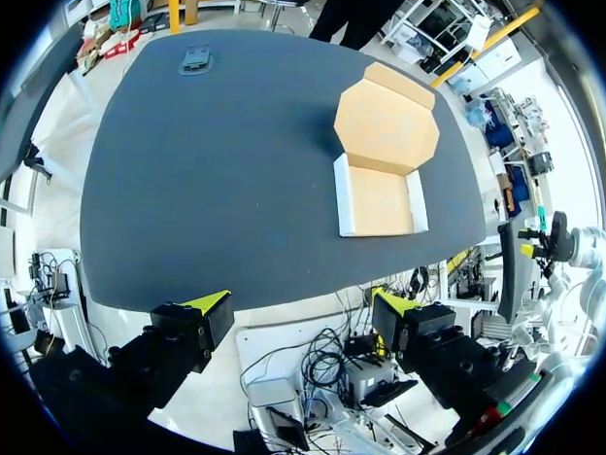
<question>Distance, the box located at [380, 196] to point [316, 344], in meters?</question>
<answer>0.892 meters.</answer>
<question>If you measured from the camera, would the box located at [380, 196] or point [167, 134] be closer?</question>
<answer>Point [167, 134].</answer>
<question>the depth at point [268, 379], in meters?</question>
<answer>0.855 meters.</answer>
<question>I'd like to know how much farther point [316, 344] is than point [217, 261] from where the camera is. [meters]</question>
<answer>0.674 meters.</answer>
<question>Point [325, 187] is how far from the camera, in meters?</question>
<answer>0.357 meters.</answer>
